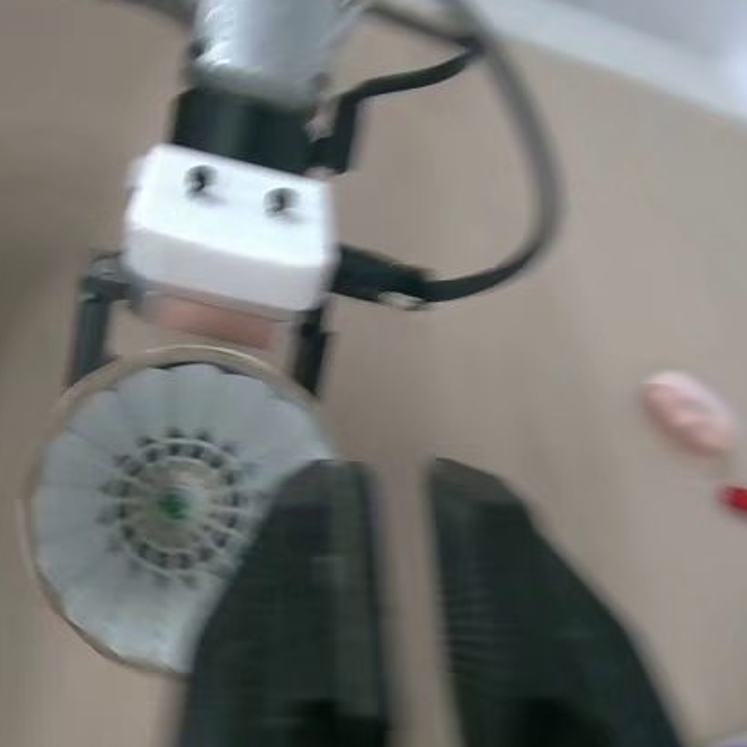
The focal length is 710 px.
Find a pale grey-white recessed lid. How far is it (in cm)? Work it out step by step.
Position in the image: (169, 453)
Edges: (67, 619), (246, 356)
Apparent size = √((246 - 67)² + (619 - 356)²) = 318 px
True size ≈ 6.3 cm
Distance from the camera = focal length · true size / apparent size = 710 · 6.3 / 318 = 14.1 cm
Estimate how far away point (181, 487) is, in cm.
14.7
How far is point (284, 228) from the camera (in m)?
0.157
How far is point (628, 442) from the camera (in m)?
0.390
